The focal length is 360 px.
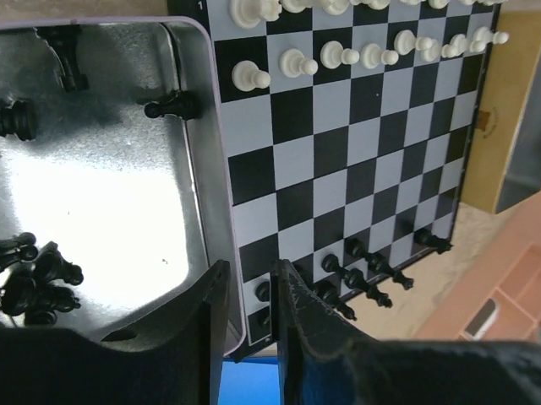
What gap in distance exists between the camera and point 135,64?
181 mm

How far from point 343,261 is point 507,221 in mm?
350

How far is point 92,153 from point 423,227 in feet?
1.009

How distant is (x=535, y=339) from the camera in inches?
22.13

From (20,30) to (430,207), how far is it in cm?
34.4

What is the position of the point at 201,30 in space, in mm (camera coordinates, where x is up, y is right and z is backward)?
(69, -27, -145)

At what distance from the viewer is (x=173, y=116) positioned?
201mm

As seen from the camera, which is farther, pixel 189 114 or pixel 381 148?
pixel 381 148

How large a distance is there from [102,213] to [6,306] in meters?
0.062

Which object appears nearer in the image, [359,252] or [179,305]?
[179,305]

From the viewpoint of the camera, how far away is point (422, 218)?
35.8 cm

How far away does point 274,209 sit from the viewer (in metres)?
0.248

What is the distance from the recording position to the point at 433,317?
0.498m

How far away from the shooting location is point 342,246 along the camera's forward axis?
0.305m

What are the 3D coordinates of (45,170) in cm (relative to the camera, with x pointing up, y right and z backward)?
(1.6, -11.0, -17.8)

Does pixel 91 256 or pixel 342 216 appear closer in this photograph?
pixel 91 256

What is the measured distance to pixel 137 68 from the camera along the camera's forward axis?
182 millimetres

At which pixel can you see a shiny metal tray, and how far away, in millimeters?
(122,186), 201 millimeters
